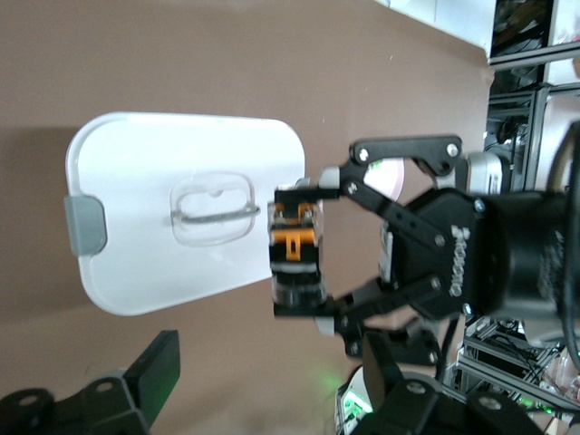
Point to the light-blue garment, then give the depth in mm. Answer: not in this picture
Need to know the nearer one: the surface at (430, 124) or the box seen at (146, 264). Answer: box seen at (146, 264)
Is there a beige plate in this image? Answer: no
